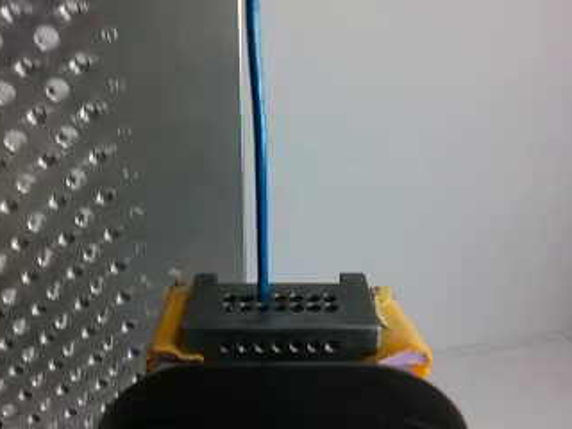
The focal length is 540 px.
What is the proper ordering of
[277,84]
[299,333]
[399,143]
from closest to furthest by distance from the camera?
[299,333]
[277,84]
[399,143]

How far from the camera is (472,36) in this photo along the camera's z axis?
952mm

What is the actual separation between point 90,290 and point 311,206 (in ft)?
2.688

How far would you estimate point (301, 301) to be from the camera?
0.389ft

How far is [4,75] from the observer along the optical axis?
20.3 cm

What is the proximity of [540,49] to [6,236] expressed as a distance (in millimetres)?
1011

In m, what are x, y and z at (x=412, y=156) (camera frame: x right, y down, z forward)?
(0.245, -0.113, 1.058)

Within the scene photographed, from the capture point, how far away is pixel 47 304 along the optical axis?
0.260 meters

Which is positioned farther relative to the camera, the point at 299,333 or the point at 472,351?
the point at 472,351

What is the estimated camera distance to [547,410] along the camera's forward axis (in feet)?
4.082

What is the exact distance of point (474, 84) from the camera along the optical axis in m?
1.004

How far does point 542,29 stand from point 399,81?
271mm

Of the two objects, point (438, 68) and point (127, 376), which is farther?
point (438, 68)

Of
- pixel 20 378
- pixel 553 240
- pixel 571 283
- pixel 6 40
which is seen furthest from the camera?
pixel 571 283

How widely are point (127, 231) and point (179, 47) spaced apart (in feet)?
0.290

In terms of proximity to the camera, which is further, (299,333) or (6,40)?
(6,40)

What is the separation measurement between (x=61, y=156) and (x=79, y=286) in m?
0.070

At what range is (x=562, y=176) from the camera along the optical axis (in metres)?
1.174

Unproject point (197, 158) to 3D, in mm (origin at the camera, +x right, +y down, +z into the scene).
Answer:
(-39, -25, 239)

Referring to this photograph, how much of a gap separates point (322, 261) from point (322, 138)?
296 millimetres

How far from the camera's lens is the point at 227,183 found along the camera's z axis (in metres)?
0.248

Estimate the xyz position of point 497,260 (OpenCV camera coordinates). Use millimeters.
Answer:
(492, 106, 1268)

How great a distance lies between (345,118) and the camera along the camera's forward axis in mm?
975
